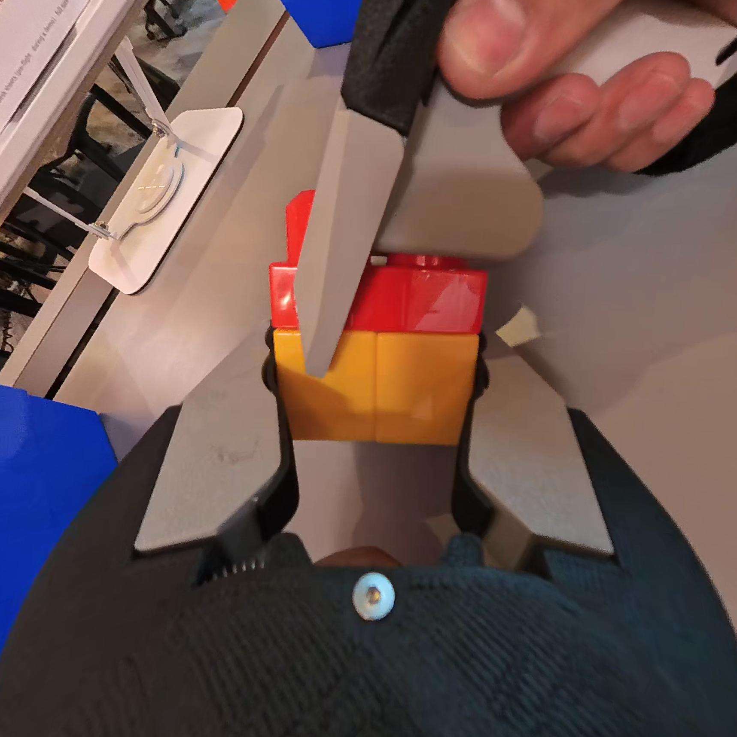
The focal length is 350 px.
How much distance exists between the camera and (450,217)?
0.283 ft

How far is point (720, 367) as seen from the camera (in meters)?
0.119

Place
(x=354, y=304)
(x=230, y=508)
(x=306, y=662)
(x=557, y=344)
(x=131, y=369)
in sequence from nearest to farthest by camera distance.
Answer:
(x=306, y=662)
(x=230, y=508)
(x=354, y=304)
(x=557, y=344)
(x=131, y=369)

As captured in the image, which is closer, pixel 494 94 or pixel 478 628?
pixel 478 628

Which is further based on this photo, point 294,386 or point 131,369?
point 131,369

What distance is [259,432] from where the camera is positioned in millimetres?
83

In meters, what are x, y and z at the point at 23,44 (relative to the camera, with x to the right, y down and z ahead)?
(-0.223, -0.211, 0.222)

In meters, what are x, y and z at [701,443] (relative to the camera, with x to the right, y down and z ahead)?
(0.115, 0.025, 0.117)

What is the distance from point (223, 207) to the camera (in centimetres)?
31.8

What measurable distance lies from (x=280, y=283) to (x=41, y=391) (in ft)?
1.437

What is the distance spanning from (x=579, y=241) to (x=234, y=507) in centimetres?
17.3

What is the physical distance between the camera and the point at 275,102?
1.083ft

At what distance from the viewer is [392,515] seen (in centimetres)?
16.2

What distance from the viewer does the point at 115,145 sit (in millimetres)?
3065

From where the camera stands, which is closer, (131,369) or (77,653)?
(77,653)

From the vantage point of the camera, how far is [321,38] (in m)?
0.305

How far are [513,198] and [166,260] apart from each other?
0.352 metres

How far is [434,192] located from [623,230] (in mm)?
116

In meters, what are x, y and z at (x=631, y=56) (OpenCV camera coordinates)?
(0.071, -0.084, 0.088)

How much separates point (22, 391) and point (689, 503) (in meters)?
0.401

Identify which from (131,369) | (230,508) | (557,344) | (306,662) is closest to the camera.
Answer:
(306,662)

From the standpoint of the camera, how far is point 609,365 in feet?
0.446

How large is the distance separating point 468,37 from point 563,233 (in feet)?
0.389
